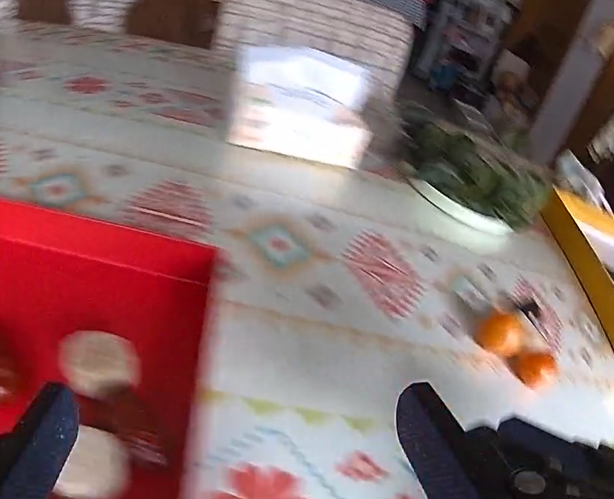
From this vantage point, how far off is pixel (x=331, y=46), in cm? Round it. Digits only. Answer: 91
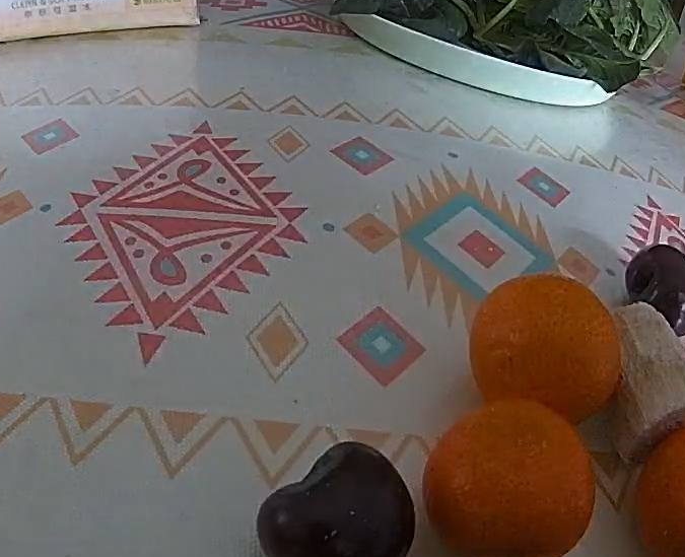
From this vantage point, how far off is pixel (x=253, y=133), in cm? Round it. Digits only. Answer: 22
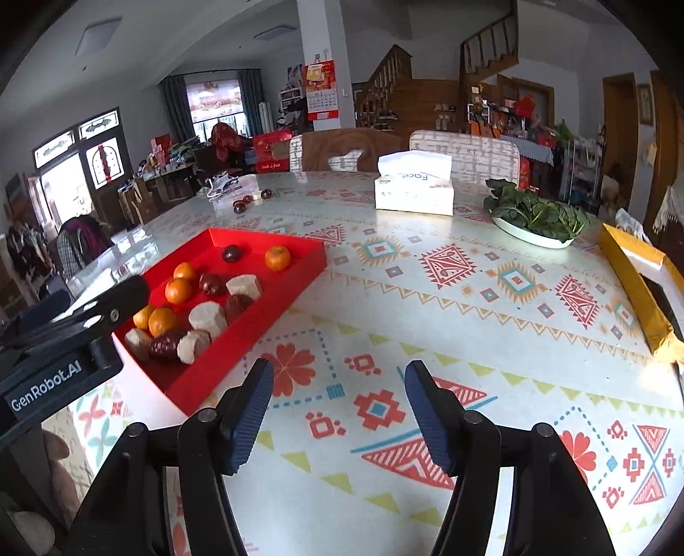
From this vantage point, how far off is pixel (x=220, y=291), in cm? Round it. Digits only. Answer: 29
